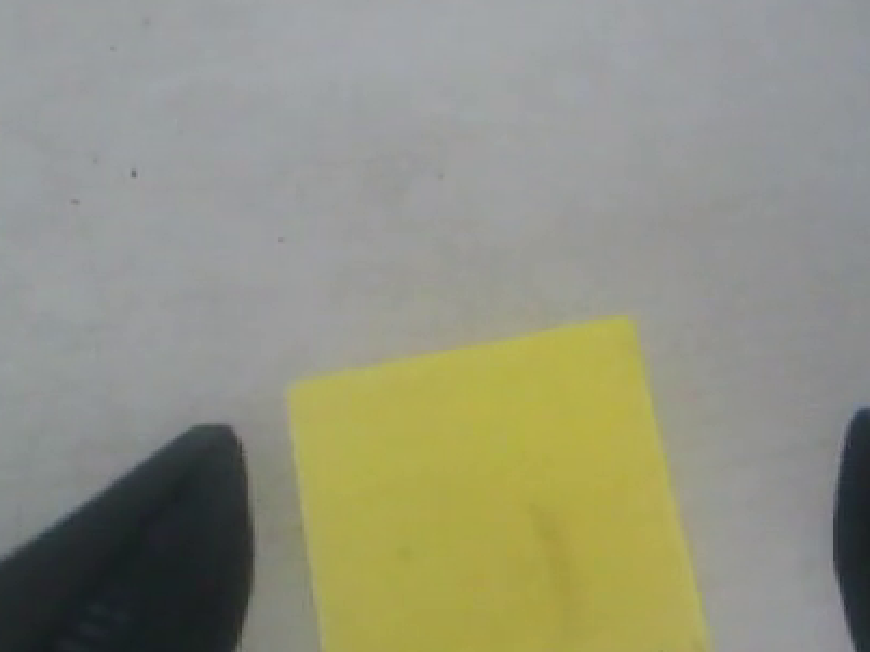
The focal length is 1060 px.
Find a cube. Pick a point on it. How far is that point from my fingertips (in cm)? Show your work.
Where the fingertips would meet: pixel (570, 550), depth ≈ 12.0 cm
Cube: pixel (497, 534), depth ≈ 16.6 cm
Ahead = object depth - fingertip depth = 16.6 - 12.0 = 4.6 cm
Right of the fingertips ≈ -1.1 cm
Down from the fingertips ≈ 1.0 cm
Total distance = √(ahead² + right² + down²) = √(4.6² + (-1.1)² + 1.0²) = 4.8 cm
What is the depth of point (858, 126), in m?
0.258
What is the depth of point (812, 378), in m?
0.240
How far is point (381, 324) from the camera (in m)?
0.237
